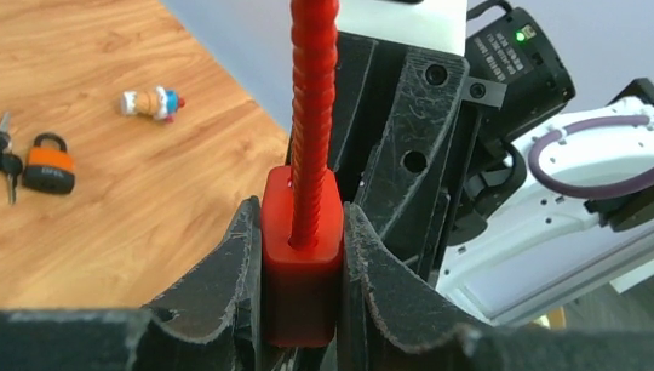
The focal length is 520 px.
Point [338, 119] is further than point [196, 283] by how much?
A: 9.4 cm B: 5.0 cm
A

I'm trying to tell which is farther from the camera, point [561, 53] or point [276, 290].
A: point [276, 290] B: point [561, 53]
B

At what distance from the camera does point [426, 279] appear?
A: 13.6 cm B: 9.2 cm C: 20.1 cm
C

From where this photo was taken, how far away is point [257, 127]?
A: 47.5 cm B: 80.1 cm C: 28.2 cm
B

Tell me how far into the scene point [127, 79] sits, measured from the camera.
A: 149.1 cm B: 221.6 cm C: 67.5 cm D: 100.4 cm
C

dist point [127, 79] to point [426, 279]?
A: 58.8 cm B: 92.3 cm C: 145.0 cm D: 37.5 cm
A

